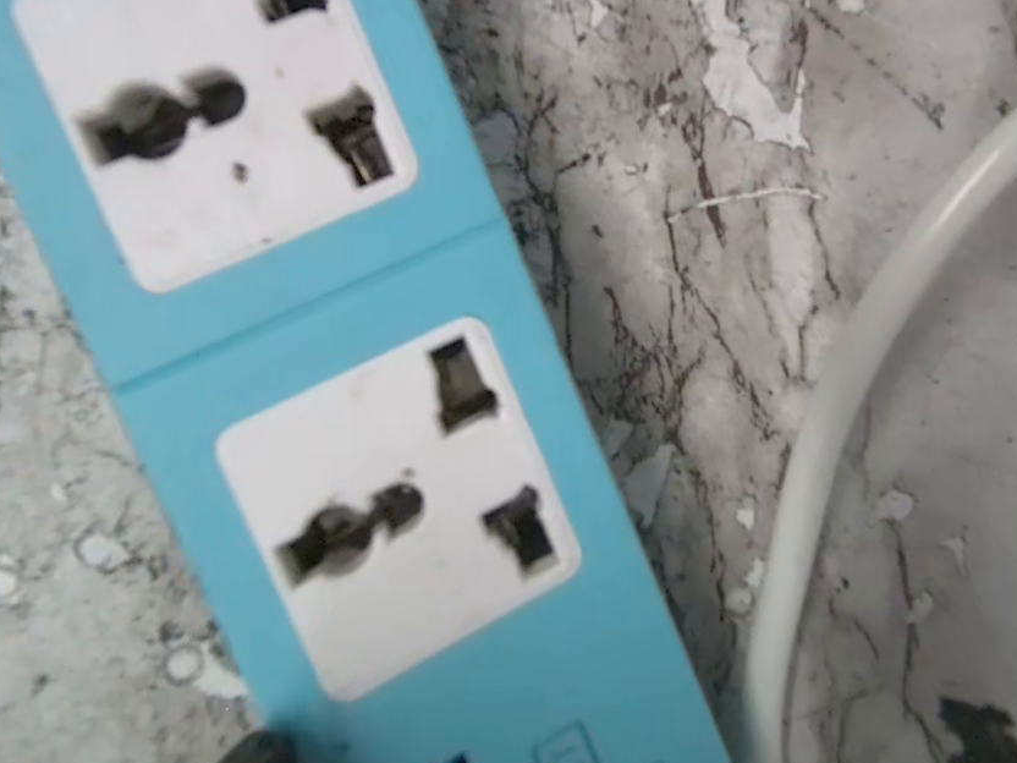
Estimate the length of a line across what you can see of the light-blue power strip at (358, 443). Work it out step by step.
Real size ≈ 4.6 cm
Edge pixels: (173, 529), (559, 351)
Size in the image = √((559 - 173)² + (529 - 351)²) = 425 px
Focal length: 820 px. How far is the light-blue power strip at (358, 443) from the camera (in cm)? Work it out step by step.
Distance from the camera = focal length × real size / size in the image = 820 × 4.6 / 425 = 8.9 cm
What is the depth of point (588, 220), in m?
0.138
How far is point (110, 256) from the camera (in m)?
0.088
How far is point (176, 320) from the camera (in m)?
0.090
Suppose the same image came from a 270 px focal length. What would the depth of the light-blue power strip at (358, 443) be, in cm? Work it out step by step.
Distance from the camera = focal length × real size / size in the image = 270 × 4.6 / 425 = 2.9 cm
